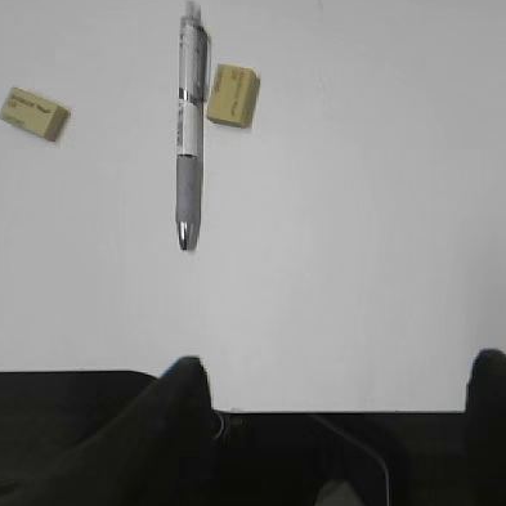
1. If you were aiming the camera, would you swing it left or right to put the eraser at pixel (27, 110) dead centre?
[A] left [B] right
[A]
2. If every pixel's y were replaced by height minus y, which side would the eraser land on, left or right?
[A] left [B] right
[A]
